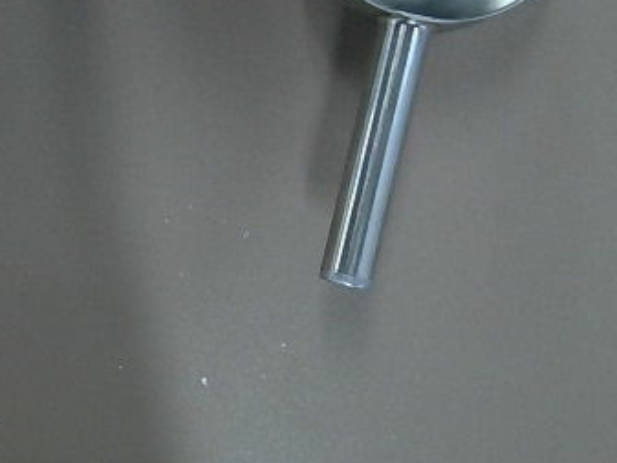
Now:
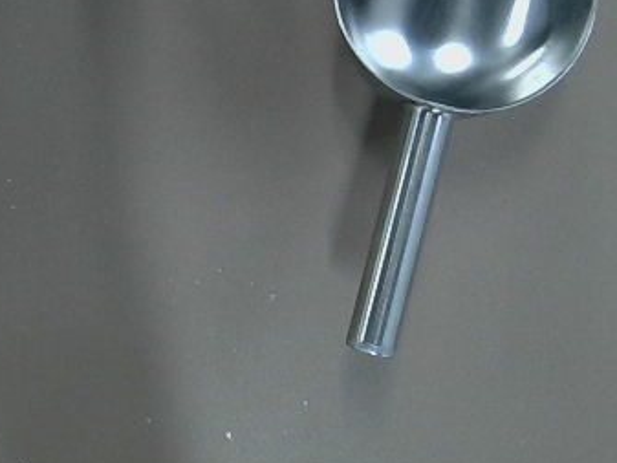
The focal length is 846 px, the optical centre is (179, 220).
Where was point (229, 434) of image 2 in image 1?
[205, 380]
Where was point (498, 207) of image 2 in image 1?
[482, 132]
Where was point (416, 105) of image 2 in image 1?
[390, 17]
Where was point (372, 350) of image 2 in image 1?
[347, 281]
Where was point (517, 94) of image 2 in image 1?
[499, 2]
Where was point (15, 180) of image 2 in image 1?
out of view
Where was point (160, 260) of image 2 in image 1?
[126, 198]
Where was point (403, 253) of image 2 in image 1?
[379, 177]
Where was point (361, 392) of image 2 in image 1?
[341, 331]
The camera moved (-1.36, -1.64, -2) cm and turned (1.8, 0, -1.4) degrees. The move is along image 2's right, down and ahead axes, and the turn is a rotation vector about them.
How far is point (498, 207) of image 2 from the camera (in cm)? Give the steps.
In image 1: (482, 132)
Lens distortion: small
Corrected for the turn = (482, 132) rotated by (-1.8, 0, 1.4) degrees = (483, 166)
Parallax in y = 166 − 207 = -41 px
Pixels from centre = 166 − 220 = -54 px
Depth = (focal length × move down − pixels from centre × move ahead) / parallax = (846 × (-1.64) − (-54) × (-2)) / (-41) = (-1387.44 − 108) / (-41) = -1495.44 / (-41) = 36.5 cm
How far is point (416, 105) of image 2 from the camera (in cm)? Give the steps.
In image 1: (390, 17)
Lens distortion: small
Corrected for the turn = (390, 17) rotated by (-1.8, 0, 1.4) degrees = (393, 50)
Parallax in y = 50 − 105 = -55 px
Pixels from centre = 50 − 220 = -170 px
Depth = (focal length × move down − pixels from centre × move ahead) / parallax = (846 × (-1.64) − (-170) × (-2)) / (-55) = (-1387.44 − 340) / (-55) = -1727.44 / (-55) = 31.4 cm
